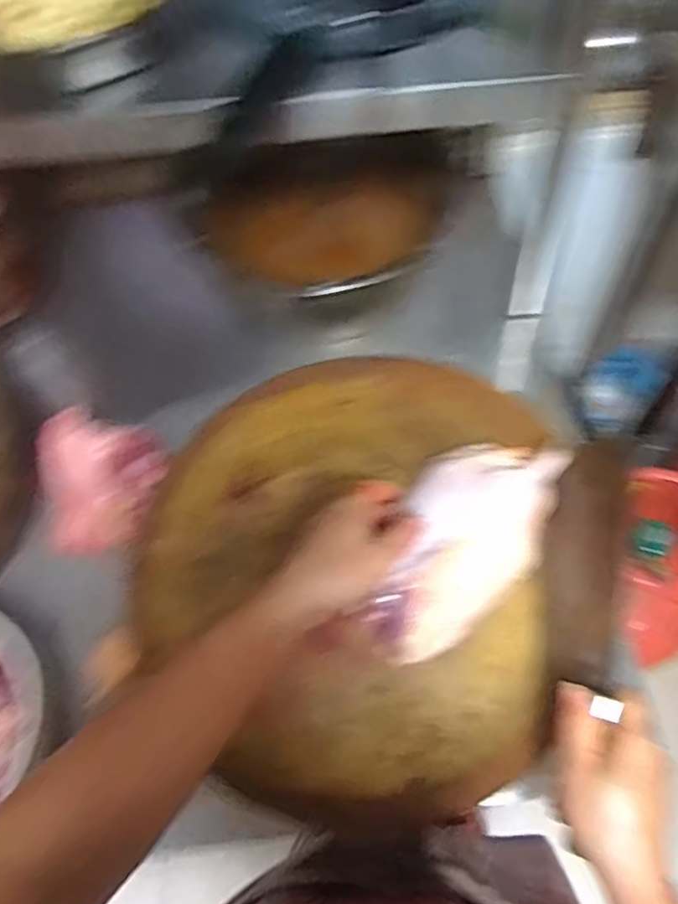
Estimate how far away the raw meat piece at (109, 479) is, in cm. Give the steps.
Edges: (82, 407), (82, 554)
True size ≈ 14.8 cm
Size in pixels = 554 - 407 = 147 px
Focal length ≈ 640 px
Distance = focal length · true size / size in pixels = 640 · 14.8 / 147 = 64.4 cm
